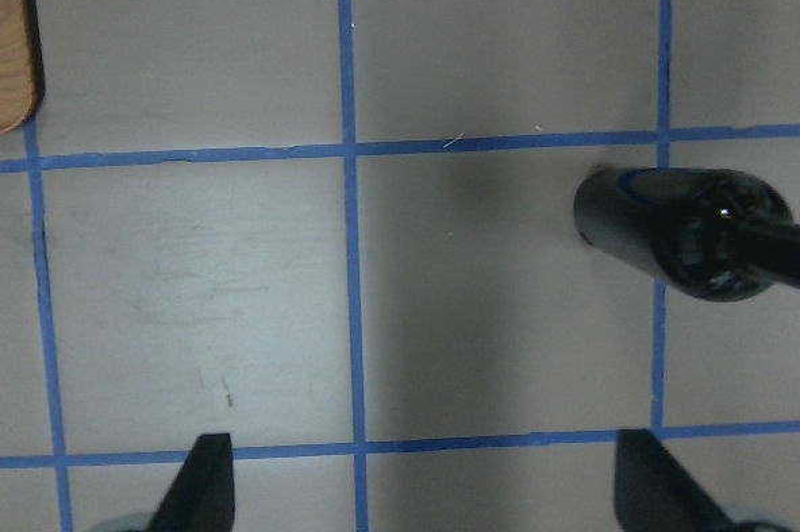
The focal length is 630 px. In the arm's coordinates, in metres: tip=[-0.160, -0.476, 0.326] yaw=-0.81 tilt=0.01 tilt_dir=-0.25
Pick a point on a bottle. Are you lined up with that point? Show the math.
Bottle: pixel (714, 232)
Going straight down, the gripper lands at: (385, 251)
Error right in the image ≈ 0.163 m
Error up in the image ≈ 0.034 m
Image right, in the arm's axes = (cos(yaw), sin(yaw)) = (cos(-0.81), sin(-0.81)) = (0.689, -0.724)
Image up, in the arm's axes = (-sin(yaw), cos(yaw)) = (0.724, 0.689)
Move = error right × image right + error up × image up = 0.163 × (0.689, -0.724) + 0.034 × (0.724, 0.689) = (0.137, -0.095) m
Goal = tip + move = (-0.160, -0.476) + (0.137, -0.095) = (-0.023, -0.571) m
Distance to move = √(0.137² + (-0.095)²) = 0.167 m
Lined up (within 0.02 m)? 0.167 ≥ 0.02, so no
